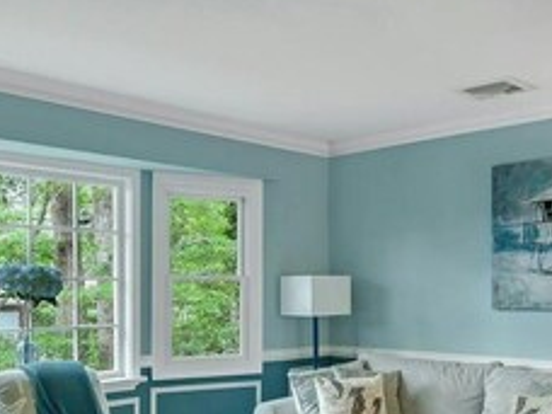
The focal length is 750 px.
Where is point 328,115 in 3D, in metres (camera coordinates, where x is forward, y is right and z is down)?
(4.86, 0.34, -0.57)

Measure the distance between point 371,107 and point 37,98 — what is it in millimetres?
1929

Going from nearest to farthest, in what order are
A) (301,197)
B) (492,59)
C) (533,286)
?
(492,59) < (533,286) < (301,197)

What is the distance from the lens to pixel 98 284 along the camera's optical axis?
4654mm

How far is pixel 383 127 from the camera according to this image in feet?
17.0

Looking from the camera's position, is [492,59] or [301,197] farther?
[301,197]

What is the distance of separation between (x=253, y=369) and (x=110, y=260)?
4.20ft

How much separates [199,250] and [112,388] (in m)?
1.12

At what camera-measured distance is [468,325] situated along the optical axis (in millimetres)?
4804

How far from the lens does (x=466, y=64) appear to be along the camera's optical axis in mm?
3770

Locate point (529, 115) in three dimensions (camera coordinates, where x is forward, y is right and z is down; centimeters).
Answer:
(464, 155, -55)

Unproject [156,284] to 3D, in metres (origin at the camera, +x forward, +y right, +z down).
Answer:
(4.85, -0.77, 0.51)

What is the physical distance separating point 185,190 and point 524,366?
8.01 feet

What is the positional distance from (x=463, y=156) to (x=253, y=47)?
2.00m

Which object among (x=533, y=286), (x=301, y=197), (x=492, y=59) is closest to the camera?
(x=492, y=59)

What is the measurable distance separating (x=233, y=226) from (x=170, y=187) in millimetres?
586

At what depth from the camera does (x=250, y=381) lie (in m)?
5.19

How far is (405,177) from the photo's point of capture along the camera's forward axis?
528 cm

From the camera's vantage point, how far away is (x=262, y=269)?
532cm

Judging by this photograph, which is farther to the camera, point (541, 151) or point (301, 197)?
point (301, 197)

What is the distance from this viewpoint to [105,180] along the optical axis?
4.71 metres

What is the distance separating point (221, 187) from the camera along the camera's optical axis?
522 centimetres

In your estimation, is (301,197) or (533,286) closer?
(533,286)
